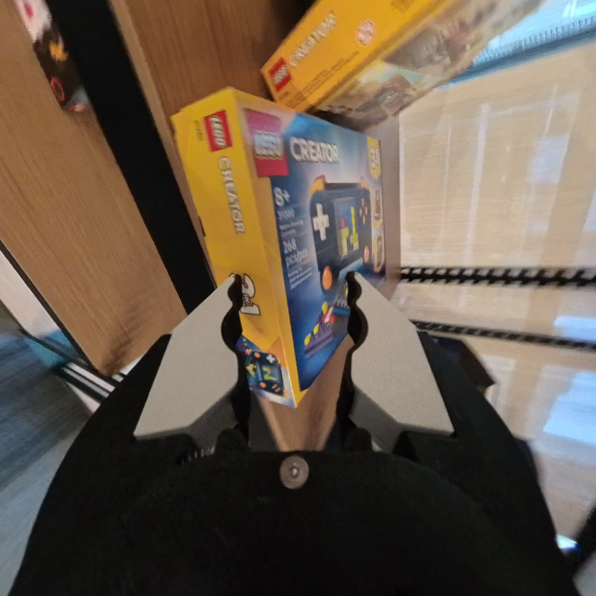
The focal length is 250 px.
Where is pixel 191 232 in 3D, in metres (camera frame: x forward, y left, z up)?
(0.166, 0.070, 0.043)

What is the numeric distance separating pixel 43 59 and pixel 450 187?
0.820 m

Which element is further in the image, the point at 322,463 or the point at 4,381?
the point at 4,381

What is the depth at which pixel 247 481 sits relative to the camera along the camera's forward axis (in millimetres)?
49

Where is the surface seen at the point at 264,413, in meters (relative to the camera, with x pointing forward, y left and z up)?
(0.242, 0.033, -0.112)

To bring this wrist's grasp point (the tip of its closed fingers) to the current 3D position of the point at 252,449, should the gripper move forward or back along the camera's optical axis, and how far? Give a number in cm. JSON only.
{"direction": "forward", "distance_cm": 15.2}

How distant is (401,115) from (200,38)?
22.34 inches

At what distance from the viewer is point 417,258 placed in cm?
68.6

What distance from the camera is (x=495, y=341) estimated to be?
0.684m

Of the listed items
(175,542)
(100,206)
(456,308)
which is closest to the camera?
(175,542)

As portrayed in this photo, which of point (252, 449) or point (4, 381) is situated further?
point (4, 381)

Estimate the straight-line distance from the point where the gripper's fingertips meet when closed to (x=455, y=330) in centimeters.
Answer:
72.8

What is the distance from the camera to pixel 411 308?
2.496ft

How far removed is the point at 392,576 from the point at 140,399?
2.64 inches

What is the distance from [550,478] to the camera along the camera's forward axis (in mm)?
806

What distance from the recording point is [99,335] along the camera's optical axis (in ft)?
1.808

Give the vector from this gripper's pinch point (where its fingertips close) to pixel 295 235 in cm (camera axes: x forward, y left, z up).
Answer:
(0.9, 0.0, 2.8)

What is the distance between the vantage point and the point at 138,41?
0.395 ft

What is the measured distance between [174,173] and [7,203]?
513 mm

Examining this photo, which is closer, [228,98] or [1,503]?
[228,98]

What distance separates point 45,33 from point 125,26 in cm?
52.4

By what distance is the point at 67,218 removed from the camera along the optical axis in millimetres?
492

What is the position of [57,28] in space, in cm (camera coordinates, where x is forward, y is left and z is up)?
(13.7, 13.2, 14.7)

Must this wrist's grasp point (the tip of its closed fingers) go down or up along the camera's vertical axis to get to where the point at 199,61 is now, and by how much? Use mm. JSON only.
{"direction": "up", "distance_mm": 126}

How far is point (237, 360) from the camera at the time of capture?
0.264 feet

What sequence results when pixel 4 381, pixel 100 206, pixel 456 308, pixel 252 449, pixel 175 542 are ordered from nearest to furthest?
pixel 175 542
pixel 252 449
pixel 100 206
pixel 456 308
pixel 4 381

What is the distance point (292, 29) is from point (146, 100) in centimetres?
17.4
